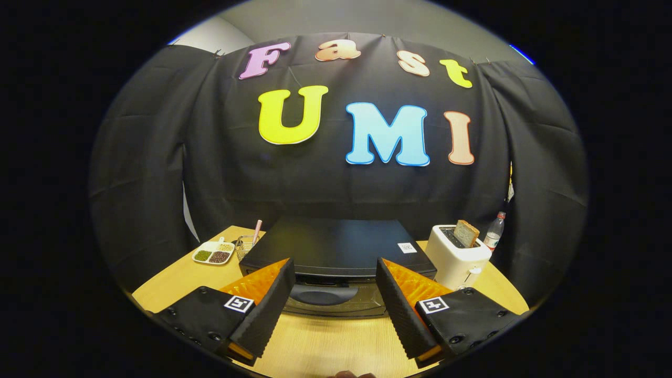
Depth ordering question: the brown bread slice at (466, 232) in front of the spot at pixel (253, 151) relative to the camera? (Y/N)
Y.
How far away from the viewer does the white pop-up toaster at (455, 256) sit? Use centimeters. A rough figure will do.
29
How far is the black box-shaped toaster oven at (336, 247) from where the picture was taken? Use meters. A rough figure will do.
0.30
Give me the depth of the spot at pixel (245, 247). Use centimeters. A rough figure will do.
44
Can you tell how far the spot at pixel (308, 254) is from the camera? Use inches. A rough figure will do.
11
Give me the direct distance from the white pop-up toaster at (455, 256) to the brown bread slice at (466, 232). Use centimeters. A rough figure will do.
12
